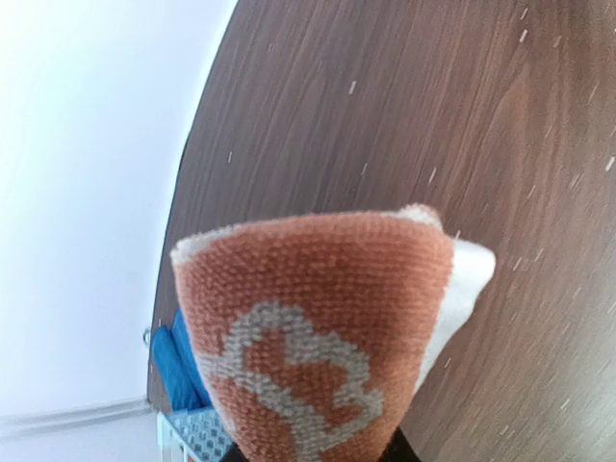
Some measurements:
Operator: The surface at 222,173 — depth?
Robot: Estimated at 38.3 centimetres.
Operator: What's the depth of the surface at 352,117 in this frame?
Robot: Its depth is about 26.3 centimetres.
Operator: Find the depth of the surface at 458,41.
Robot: Looks like 20.1 centimetres.
